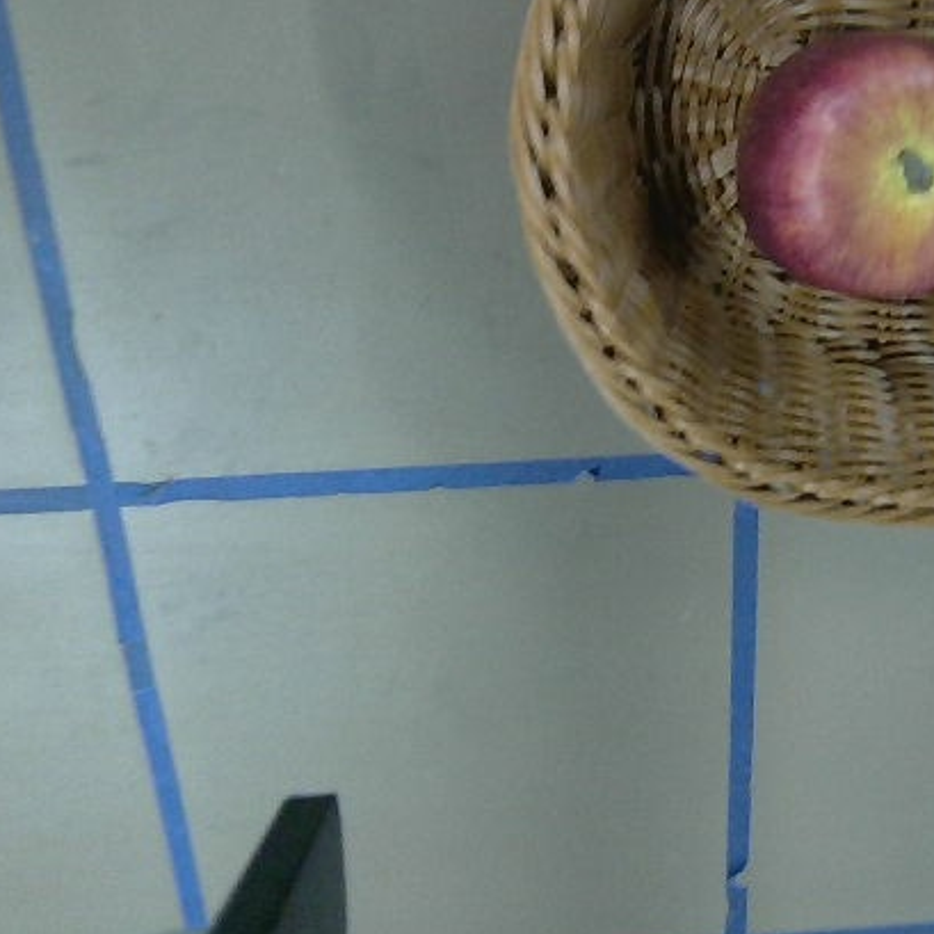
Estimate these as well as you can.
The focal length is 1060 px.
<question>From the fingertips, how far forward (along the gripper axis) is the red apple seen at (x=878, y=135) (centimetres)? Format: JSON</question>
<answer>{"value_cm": 13.1}</answer>
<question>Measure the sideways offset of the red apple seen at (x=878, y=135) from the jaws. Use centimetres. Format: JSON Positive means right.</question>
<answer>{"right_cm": 6.5}</answer>
